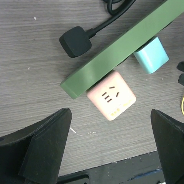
<question>In 3D, how far are the fingertips from the long green plastic socket strip at column 128, row 46? No need to be exact. Answer in a sentence.</question>
<answer>Right now, the long green plastic socket strip at column 128, row 46 is 107 millimetres from the gripper tips.</answer>
